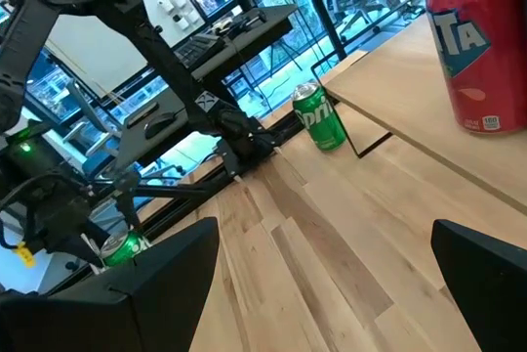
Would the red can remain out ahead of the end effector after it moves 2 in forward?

Yes.

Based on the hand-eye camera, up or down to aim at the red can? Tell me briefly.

Up, as the camera sees it.

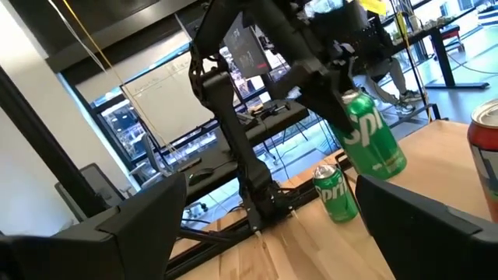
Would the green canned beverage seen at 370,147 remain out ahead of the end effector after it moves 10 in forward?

No.

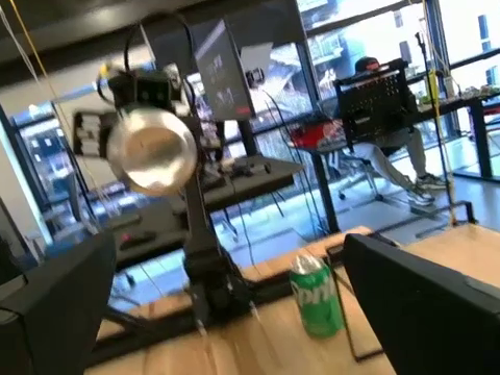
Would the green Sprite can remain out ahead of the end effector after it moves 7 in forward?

Yes.

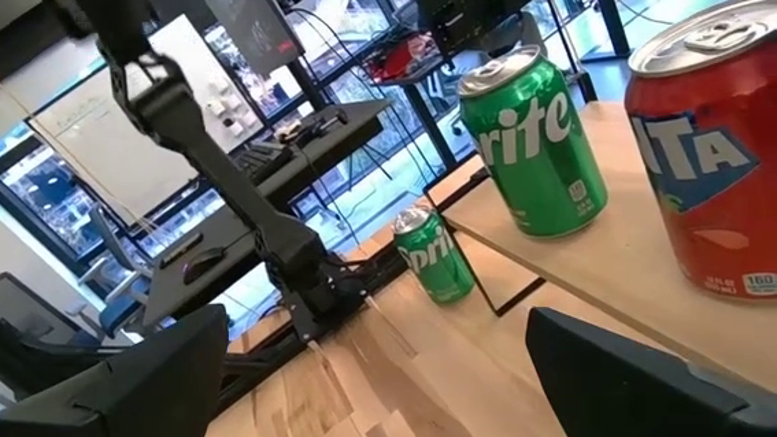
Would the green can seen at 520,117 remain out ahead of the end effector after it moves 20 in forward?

No.

